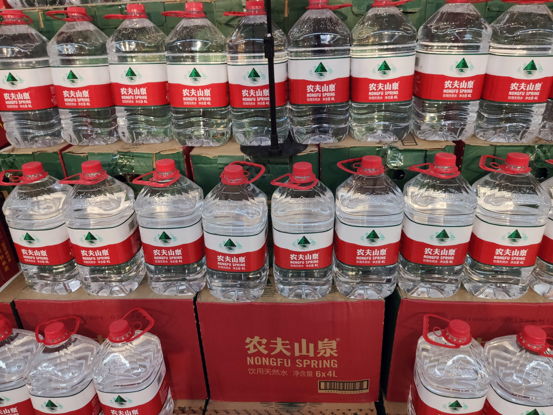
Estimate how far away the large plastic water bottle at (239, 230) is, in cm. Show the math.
Opposite edges: (234, 161), (235, 301)
Actual size ≈ 32.4 cm
Apparent size = √((235 − 234)² + (301 − 161)²) = 140 px
Focal length ≈ 410 px
Depth = focal length × actual size ÷ apparent size = 410 × 32.4 ÷ 140 = 94.9 cm
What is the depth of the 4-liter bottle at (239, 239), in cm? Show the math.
Opposite edges: (234, 161), (235, 301)
Actual size ≈ 32.4 cm
Apparent size = √((235 − 234)² + (301 − 161)²) = 140 px
Depth = focal length × actual size ÷ apparent size = 410 × 32.4 ÷ 140 = 94.9 cm
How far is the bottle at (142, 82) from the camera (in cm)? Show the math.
Opposite edges: (133, 3), (144, 143)
Actual size ≈ 35.0 cm
Apparent size = √((144 − 133)² + (143 − 3)²) = 140 px
Depth = focal length × actual size ÷ apparent size = 410 × 35.0 ÷ 140 = 102.5 cm
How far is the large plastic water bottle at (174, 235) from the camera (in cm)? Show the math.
Opposite edges: (166, 159), (175, 295)
Actual size ≈ 32.7 cm
Apparent size = √((175 − 166)² + (295 − 159)²) = 136 px
Depth = focal length × actual size ÷ apparent size = 410 × 32.7 ÷ 136 = 98.6 cm
